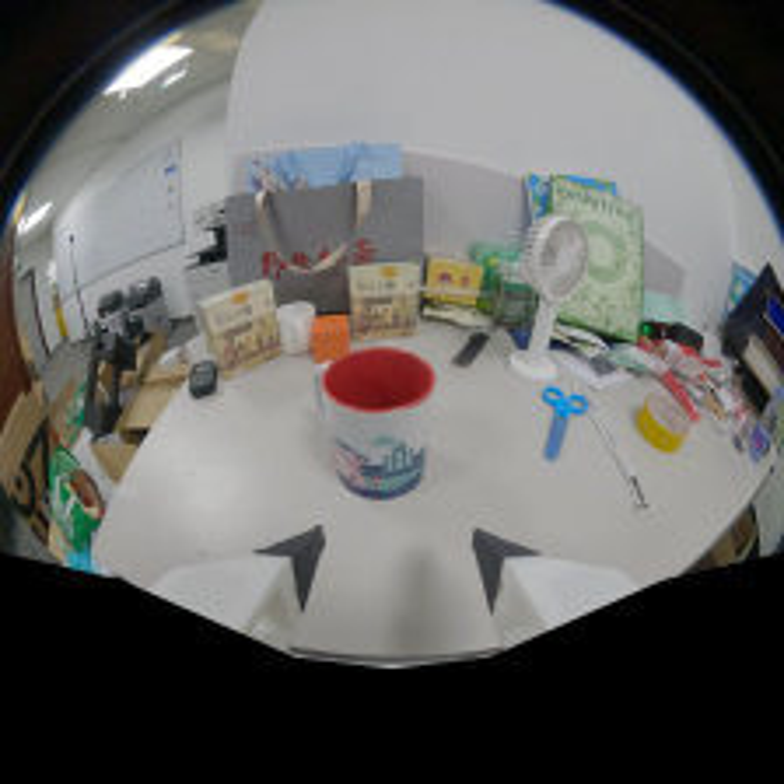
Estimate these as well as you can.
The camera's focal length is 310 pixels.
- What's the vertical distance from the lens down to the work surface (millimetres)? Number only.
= 209
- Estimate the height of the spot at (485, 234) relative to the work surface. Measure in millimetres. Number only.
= 144
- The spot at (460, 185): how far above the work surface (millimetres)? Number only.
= 241
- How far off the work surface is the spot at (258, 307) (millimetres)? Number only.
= 83
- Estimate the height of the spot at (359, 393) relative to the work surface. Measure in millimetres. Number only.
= 53
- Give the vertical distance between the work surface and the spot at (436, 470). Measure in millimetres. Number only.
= 0
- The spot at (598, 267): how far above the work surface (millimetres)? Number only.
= 137
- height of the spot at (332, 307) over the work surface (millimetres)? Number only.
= 36
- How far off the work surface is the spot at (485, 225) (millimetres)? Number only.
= 163
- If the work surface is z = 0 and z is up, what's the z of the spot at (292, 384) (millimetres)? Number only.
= 0
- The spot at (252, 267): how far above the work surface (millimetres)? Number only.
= 115
